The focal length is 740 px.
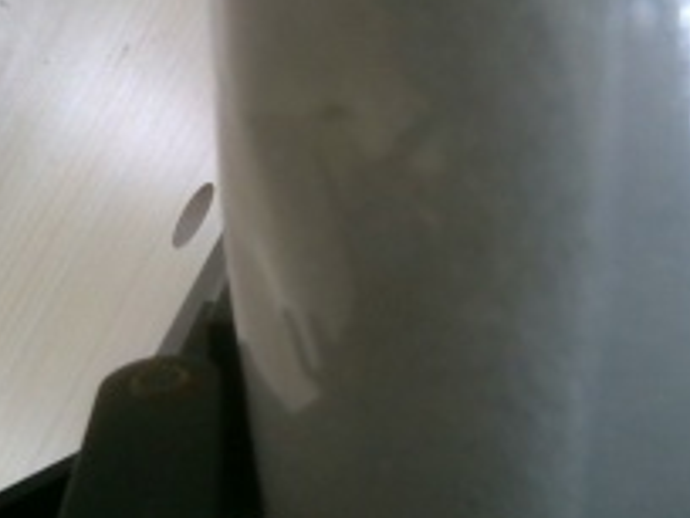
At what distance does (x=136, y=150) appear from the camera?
37.1 centimetres

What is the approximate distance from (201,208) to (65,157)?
0.206 meters

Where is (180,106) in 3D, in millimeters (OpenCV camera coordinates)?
(-87, -82, 394)

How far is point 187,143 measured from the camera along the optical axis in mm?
432

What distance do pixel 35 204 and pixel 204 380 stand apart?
258mm

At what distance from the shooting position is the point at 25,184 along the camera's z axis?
29.2cm

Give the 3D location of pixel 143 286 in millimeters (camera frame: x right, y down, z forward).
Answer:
(-130, 17, 486)

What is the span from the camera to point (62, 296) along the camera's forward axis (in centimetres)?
37.7

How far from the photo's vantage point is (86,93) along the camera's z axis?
29.9 cm

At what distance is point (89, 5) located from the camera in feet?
0.883

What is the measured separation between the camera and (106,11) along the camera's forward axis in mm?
282

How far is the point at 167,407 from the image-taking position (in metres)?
0.073
